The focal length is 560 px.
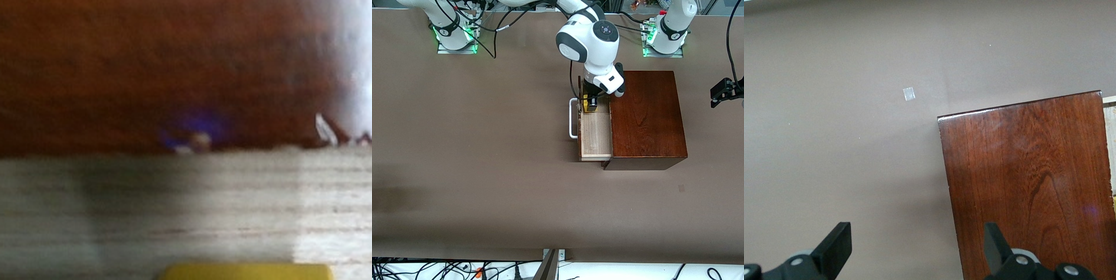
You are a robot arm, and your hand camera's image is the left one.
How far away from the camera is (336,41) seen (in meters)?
0.089

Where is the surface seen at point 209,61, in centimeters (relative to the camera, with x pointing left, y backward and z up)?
(-0.4, -9.2, 1.3)

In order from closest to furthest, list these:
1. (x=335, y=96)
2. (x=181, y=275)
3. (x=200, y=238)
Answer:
(x=335, y=96), (x=181, y=275), (x=200, y=238)

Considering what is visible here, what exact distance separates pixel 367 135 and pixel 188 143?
0.030m

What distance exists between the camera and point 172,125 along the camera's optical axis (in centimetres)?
9.4

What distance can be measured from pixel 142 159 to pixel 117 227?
23mm

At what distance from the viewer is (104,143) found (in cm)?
9.5

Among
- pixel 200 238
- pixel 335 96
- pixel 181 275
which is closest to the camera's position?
pixel 335 96

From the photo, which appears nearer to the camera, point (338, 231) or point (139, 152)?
point (139, 152)

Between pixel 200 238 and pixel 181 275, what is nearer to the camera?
pixel 181 275

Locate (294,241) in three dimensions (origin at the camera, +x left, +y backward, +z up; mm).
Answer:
(-35, -174, -32)

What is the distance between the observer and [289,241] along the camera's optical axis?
0.571 ft

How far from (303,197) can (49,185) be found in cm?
7.8

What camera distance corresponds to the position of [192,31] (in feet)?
0.299

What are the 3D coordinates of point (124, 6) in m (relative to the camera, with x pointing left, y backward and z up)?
(0.009, -0.092, 0.021)

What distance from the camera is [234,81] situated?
91 millimetres

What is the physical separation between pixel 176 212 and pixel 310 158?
0.045 meters

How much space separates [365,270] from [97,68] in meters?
0.120

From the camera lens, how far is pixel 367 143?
0.298ft

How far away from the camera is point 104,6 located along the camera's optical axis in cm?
9.2

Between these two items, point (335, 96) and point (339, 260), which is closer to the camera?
point (335, 96)

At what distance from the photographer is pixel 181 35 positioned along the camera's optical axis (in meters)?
0.092

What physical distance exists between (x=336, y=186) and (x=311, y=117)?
0.087 meters
